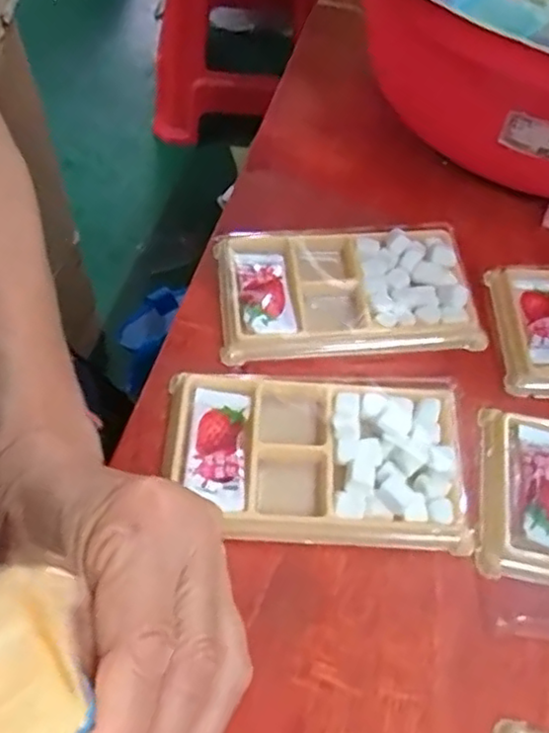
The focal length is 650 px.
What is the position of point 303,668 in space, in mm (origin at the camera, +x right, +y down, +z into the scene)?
(12, 117, 259)

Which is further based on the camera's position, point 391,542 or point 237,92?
point 237,92

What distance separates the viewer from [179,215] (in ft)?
4.58

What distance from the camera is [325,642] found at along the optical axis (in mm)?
264

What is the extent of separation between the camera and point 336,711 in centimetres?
25.1

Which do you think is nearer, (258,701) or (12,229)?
(258,701)

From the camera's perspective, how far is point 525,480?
0.29 metres

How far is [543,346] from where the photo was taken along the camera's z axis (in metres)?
0.33

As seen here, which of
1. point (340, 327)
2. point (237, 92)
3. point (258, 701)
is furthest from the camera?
point (237, 92)

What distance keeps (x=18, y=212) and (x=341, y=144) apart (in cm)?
20.9

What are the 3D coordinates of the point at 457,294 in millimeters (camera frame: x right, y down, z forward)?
(97, -38, 340)

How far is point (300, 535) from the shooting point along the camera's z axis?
0.924ft

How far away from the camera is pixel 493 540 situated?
0.921ft

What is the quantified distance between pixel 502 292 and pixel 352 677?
20.6 cm

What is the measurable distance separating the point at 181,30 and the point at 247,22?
1.096 ft

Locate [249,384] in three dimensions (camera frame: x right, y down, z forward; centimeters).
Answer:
(-1.2, 0.8, 31.3)

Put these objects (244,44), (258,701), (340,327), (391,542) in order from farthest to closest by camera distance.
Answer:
1. (244,44)
2. (340,327)
3. (391,542)
4. (258,701)

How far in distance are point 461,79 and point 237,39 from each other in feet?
4.66

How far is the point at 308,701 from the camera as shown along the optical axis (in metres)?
0.25

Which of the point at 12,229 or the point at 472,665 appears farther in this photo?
the point at 12,229

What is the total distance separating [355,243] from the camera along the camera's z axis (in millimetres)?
358

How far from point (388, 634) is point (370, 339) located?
0.14 metres
